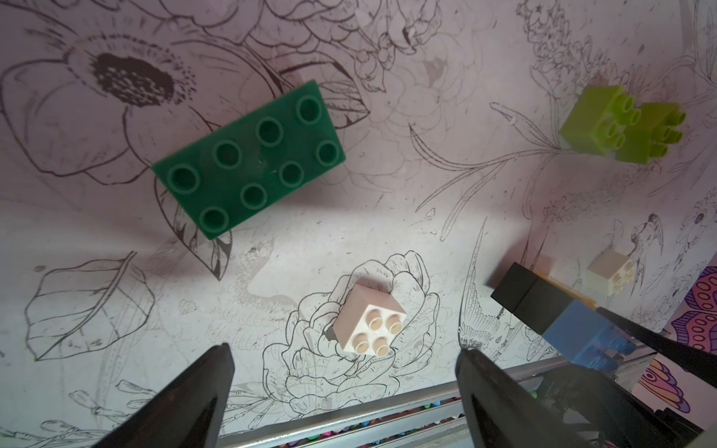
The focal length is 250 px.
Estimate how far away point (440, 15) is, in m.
0.119
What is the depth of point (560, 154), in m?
0.185
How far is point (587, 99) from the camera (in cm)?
16.9
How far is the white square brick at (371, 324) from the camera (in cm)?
15.6
